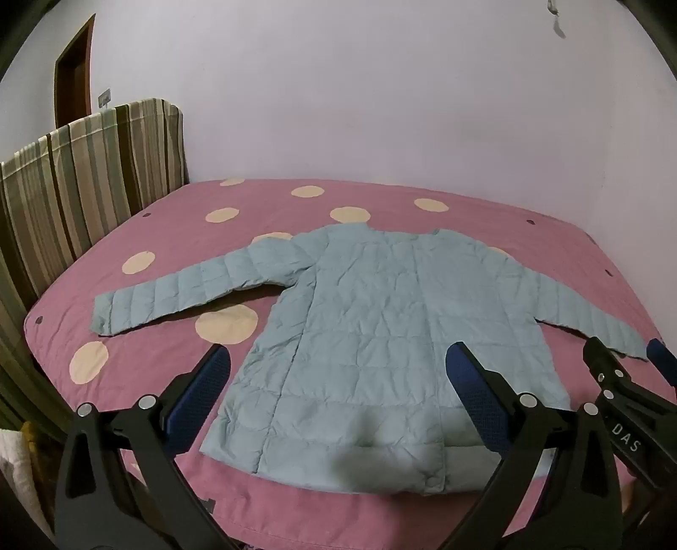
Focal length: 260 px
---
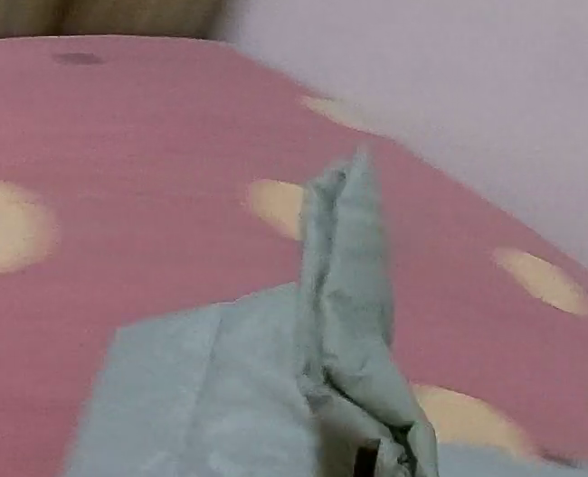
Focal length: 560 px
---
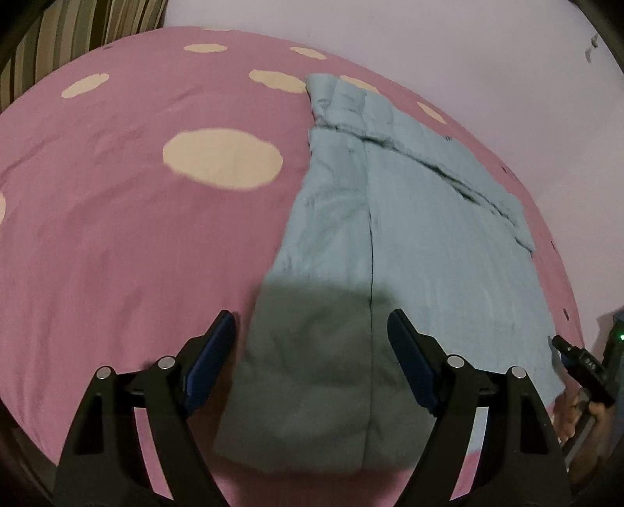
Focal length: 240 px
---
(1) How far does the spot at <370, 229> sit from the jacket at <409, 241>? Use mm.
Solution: 41 mm
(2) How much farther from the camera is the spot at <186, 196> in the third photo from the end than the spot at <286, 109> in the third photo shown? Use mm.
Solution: 627 mm
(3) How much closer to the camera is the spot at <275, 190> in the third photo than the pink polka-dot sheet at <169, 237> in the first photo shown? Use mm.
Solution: 434 mm
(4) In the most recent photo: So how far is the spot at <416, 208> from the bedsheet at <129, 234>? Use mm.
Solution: 247 mm
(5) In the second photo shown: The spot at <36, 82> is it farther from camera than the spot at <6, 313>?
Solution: yes
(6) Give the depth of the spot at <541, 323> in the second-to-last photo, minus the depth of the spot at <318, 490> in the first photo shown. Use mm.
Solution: 309 mm
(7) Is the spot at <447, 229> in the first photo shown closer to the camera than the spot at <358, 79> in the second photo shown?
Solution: yes
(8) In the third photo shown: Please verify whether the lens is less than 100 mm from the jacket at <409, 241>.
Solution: no
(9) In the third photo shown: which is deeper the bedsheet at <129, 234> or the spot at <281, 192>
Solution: the spot at <281, 192>
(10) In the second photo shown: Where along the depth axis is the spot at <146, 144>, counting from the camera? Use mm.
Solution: 508 mm
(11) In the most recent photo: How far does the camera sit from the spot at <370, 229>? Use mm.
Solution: 185 mm
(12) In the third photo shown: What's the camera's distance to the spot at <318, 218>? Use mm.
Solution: 171 mm
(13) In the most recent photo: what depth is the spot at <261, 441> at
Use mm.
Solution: 85 mm
